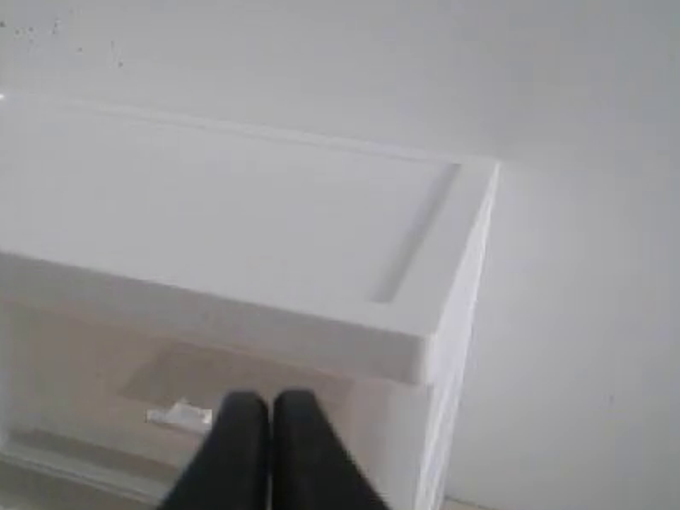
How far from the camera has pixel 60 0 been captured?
21.10 inches

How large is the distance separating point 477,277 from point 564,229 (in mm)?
59

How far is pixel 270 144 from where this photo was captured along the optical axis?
1.705ft

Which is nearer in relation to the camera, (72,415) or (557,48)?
(72,415)

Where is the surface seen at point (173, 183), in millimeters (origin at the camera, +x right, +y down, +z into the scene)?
(-85, -37, 426)

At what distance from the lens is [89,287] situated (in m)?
0.31

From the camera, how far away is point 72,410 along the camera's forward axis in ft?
1.13

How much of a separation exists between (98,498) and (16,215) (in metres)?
0.13

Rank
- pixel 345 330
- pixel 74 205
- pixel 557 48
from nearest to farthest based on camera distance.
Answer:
pixel 345 330 < pixel 74 205 < pixel 557 48

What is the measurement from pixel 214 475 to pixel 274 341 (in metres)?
0.20

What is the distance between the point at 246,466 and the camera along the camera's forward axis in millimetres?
93

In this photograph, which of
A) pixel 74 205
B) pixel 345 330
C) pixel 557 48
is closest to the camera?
pixel 345 330

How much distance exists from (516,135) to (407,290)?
213 mm

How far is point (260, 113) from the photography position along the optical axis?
20.90 inches

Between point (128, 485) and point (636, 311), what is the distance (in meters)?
0.32

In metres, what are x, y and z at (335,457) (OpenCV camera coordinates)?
(-0.001, 0.023, 0.096)

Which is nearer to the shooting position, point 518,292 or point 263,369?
point 263,369

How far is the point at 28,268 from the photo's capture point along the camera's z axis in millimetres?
315

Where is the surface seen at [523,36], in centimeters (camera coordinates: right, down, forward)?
(10.2, -12.2, 47.5)

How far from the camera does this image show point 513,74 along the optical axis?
19.06 inches

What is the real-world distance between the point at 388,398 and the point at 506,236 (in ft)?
0.81

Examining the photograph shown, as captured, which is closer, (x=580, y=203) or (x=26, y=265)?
(x=26, y=265)

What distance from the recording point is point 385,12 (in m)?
0.49
